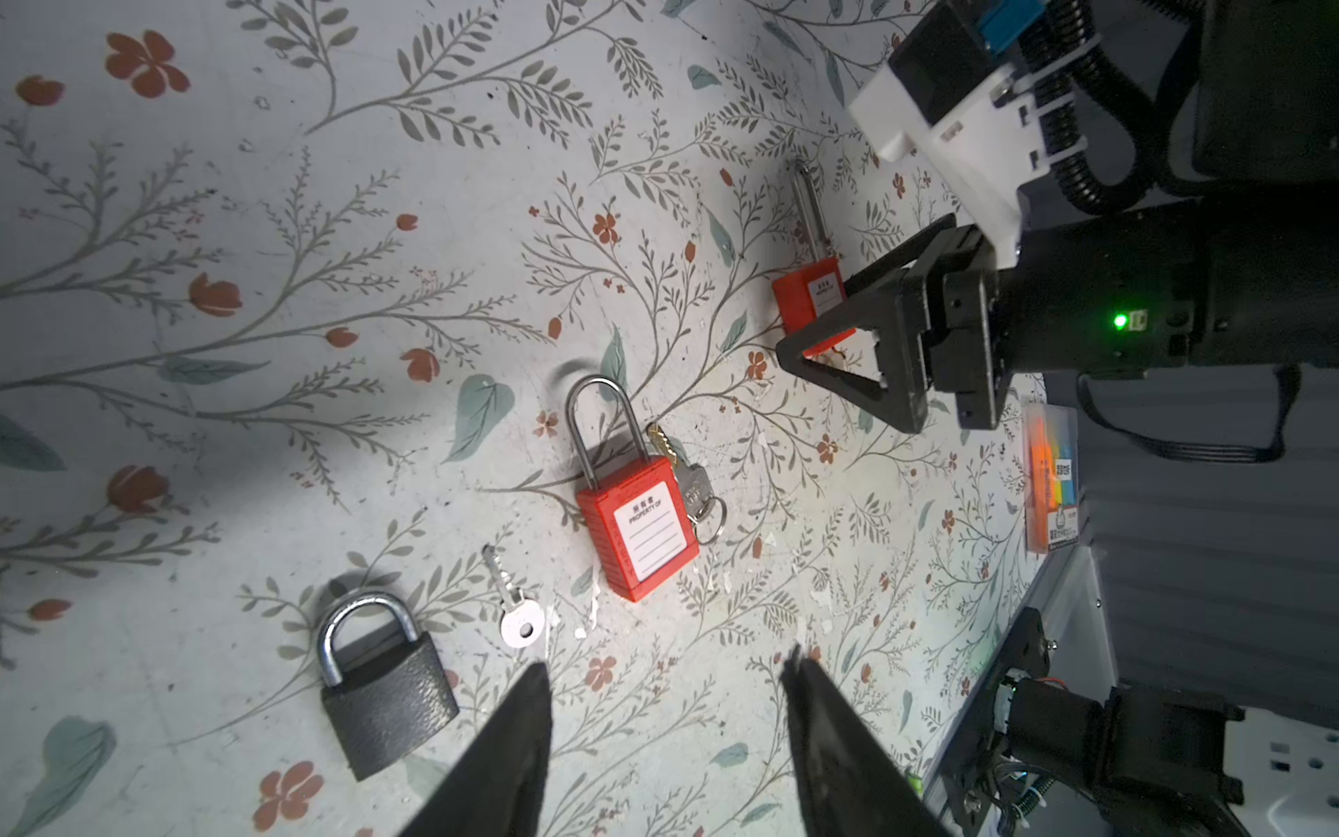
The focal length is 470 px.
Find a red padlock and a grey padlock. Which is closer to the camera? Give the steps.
Red padlock: pixel (634, 513), depth ≈ 19.2 cm
Grey padlock: pixel (388, 702), depth ≈ 14.8 cm
Depths: 14.8 < 19.2
Answer: grey padlock
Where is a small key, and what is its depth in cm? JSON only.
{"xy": [523, 614], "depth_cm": 18.5}
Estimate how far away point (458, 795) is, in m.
0.062
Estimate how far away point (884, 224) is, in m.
0.344
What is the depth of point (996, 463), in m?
0.438
